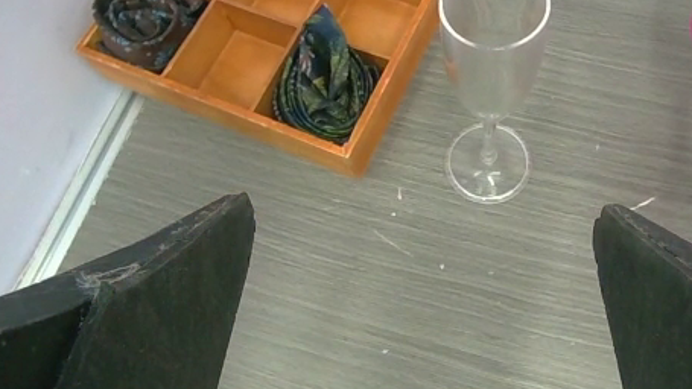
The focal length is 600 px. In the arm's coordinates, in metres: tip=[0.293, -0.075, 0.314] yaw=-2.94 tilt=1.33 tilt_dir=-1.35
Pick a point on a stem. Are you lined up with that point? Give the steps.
Stem: pixel (488, 155)
Going straight down, the gripper lands at: (449, 353)
Offset right in the picture ≈ 0.031 m
Offset up in the picture ≈ 0.148 m
Picture right, in the arm's axes = (cos(yaw), sin(yaw)) = (cos(-2.94), sin(-2.94)) = (-0.980, -0.200)
Picture up, in the arm's axes = (-sin(yaw), cos(yaw)) = (0.200, -0.980)
Move = offset right * picture right + offset up * picture up = 0.031 * (-0.980, -0.200) + 0.148 * (0.200, -0.980) = (-0.001, -0.151) m
New position = tip + move = (0.293, -0.075) + (-0.001, -0.151) = (0.292, -0.226) m
Distance to move = sqrt((-0.001)^2 + (-0.151)^2) = 0.151 m
Lined up (within 0.02 m)? 0.151 >= 0.02, so no
